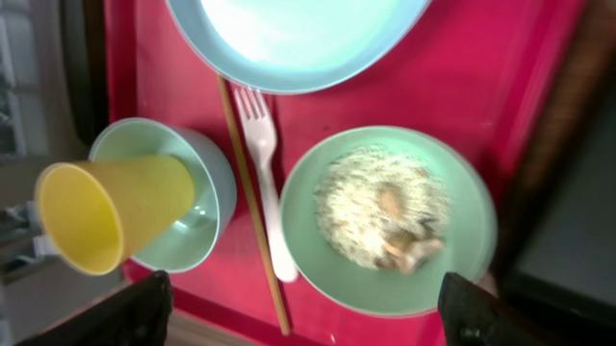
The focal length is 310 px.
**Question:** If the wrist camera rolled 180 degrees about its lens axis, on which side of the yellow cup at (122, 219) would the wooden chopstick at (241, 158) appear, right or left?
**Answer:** Left

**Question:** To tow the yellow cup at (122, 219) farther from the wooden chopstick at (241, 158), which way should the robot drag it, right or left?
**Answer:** Left

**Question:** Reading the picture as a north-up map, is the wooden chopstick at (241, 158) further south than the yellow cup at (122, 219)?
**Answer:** No

